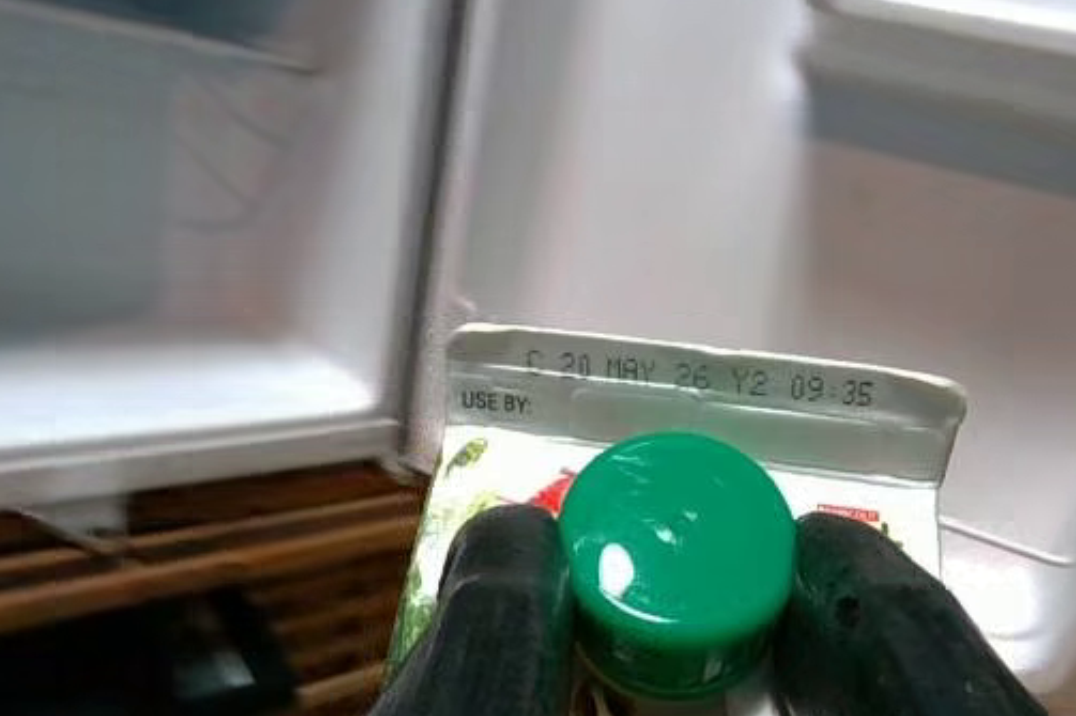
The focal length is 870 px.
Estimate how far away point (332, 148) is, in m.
0.541
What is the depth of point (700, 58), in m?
0.384
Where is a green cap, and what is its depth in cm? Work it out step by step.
Position in the image: (677, 528)
Endpoints: (660, 435), (709, 693)
Size in the image = √((709 − 660)² + (693 − 435)²) = 263 px
True size ≈ 2.9 cm
Depth = focal length × true size ÷ size in the image = 870 × 2.9 ÷ 263 = 9.6 cm
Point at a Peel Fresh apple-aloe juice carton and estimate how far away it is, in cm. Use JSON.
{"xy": [677, 456], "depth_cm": 9.9}
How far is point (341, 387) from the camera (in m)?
0.552
